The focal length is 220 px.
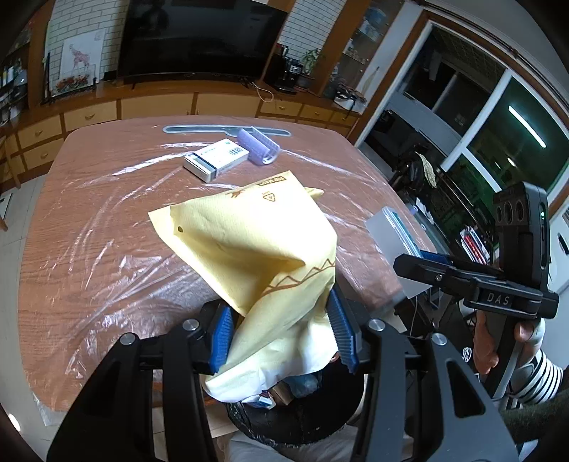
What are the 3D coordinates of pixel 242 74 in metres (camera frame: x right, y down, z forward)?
(-0.336, -1.339, 1.469)

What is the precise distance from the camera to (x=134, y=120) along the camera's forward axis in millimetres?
305

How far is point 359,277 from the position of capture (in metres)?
0.264

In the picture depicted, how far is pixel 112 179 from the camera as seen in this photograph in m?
0.215

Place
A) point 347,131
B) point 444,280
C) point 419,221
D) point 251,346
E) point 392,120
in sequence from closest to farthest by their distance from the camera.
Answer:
point 251,346 < point 444,280 < point 419,221 < point 347,131 < point 392,120

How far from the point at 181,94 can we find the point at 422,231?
163.1 centimetres

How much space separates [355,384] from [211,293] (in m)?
0.301

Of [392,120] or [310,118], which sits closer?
[310,118]

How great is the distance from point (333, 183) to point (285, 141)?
136mm

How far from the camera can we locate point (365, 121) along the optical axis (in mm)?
2373

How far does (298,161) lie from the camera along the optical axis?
1.260 feet

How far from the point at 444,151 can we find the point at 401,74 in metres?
1.544

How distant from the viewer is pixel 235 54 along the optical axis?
1278 mm

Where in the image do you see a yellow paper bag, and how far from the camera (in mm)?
(248, 248), 73 mm

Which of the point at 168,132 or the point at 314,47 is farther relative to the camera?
the point at 314,47

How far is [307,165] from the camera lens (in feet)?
1.270

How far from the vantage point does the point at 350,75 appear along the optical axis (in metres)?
2.111

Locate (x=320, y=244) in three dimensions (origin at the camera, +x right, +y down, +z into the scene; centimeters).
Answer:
(1.4, 0.4, 7.9)
